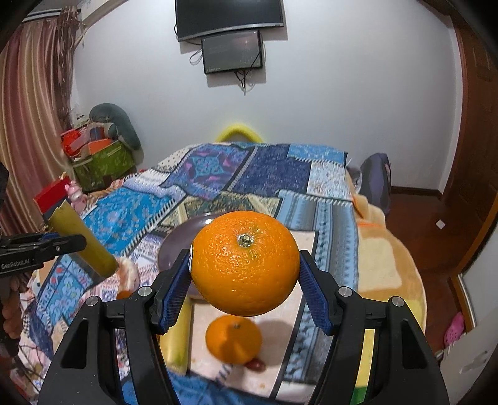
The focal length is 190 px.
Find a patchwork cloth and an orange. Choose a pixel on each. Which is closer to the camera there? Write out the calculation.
Patchwork cloth: at (298, 184), depth ≈ 49.4 cm
Orange: at (244, 269), depth ≈ 8.6 cm
Comparison: 8.6 < 49.4
Closer: orange
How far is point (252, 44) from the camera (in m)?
0.896
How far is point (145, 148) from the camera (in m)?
1.514
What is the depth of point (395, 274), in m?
0.248
